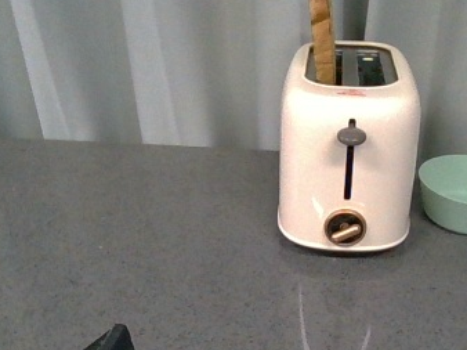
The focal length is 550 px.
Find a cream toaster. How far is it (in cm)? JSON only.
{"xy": [350, 133], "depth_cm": 45.9}
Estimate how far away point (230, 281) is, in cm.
52.3
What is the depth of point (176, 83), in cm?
73.0
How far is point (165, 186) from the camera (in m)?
0.693
